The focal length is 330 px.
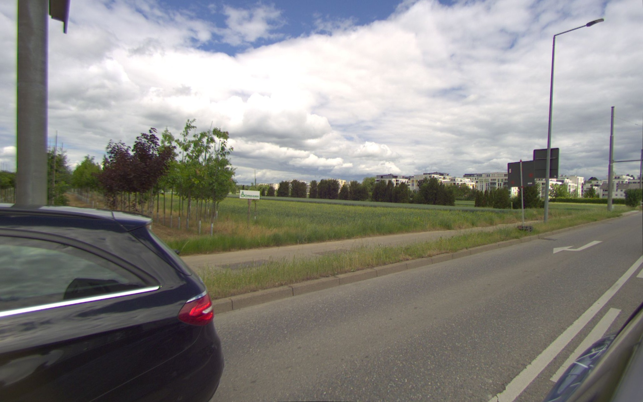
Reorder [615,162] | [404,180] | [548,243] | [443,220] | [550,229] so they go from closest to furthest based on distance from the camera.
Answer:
[548,243] < [550,229] < [443,220] < [615,162] < [404,180]

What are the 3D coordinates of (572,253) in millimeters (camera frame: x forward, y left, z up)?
(9198, -7051, -1499)

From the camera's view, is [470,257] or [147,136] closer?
[470,257]

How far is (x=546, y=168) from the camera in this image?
18.4 meters

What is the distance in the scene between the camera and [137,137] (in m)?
16.3

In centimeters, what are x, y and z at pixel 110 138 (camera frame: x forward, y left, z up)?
(1999, 1244, 339)

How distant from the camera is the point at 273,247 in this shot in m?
13.5

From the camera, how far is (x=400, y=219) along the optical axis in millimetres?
22287

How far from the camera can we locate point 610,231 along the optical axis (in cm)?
1535

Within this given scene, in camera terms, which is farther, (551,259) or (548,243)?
(548,243)

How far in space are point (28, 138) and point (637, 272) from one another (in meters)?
10.9

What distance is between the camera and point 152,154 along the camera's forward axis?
15.0 m

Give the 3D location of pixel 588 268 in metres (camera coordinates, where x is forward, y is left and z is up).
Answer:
(7.28, -5.94, -1.50)

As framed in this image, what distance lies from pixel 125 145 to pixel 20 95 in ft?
54.9

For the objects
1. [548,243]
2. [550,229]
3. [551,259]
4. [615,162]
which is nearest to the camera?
[551,259]

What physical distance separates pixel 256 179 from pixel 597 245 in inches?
728

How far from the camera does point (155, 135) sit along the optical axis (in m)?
15.0

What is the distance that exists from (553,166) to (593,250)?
33.2ft

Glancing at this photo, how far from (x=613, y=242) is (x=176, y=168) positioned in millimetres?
20571

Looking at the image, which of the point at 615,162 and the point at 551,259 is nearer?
the point at 551,259

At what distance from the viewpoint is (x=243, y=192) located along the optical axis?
60.3 feet

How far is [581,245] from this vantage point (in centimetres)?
1083

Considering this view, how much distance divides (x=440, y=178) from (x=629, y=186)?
102 ft
